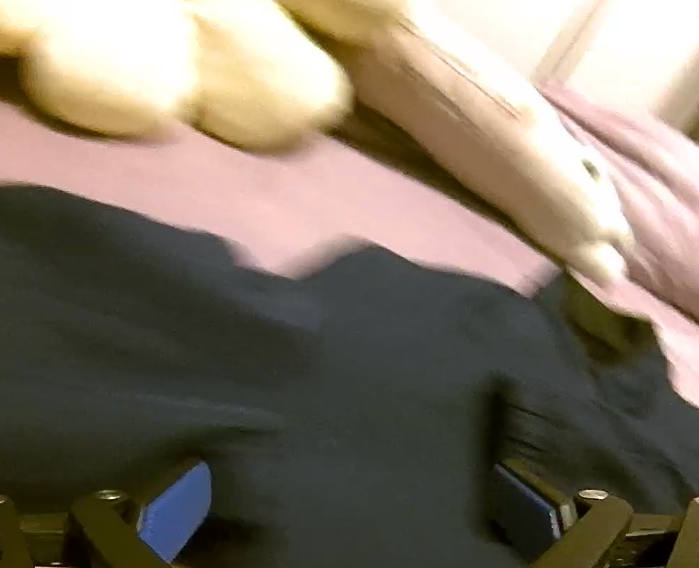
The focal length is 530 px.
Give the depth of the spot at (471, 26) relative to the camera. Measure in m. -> 1.81 metres
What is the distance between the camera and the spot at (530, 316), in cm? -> 38 centimetres
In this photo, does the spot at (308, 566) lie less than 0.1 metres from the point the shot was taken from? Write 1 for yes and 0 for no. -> 0
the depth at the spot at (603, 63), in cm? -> 178 centimetres
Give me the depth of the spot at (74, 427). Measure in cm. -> 16 centimetres
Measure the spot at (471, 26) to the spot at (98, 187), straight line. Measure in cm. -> 184 centimetres
